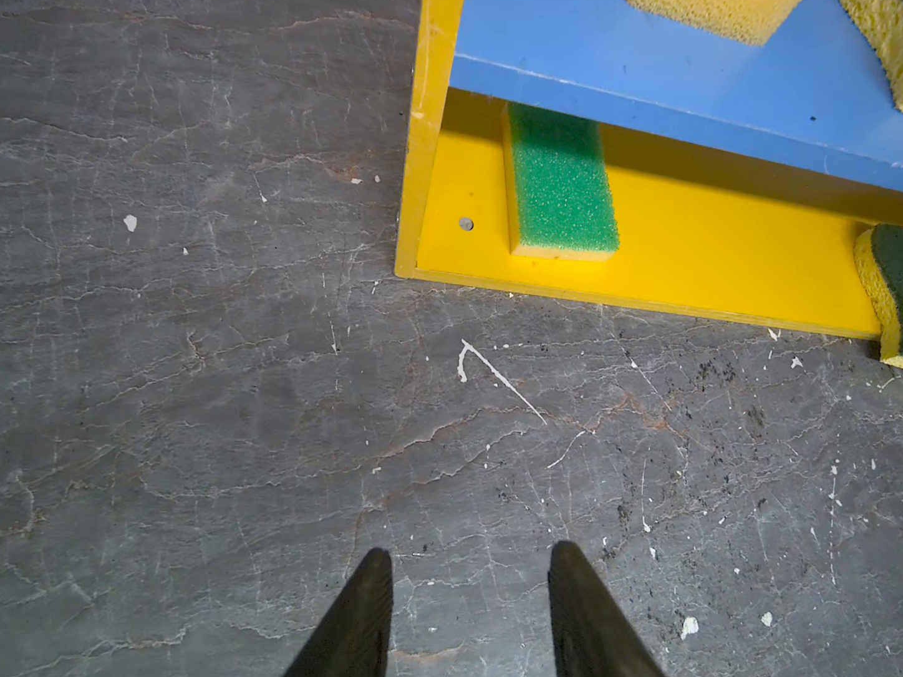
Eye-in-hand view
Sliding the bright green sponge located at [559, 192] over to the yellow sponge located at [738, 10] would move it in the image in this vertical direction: up.
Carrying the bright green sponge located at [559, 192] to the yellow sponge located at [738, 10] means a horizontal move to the right in the frame.
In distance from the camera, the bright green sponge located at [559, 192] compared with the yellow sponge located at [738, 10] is farther.
